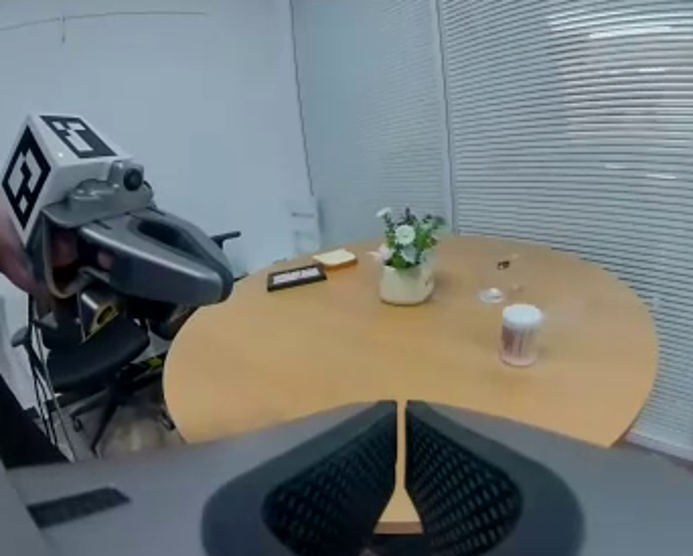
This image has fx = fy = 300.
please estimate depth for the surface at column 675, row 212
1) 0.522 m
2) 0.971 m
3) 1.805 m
1
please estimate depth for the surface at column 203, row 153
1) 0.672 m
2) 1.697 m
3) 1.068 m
2
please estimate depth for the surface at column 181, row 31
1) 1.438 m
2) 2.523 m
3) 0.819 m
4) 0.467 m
1
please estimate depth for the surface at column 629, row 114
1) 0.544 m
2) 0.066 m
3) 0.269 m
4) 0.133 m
1
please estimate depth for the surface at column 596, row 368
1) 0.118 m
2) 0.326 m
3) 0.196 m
2
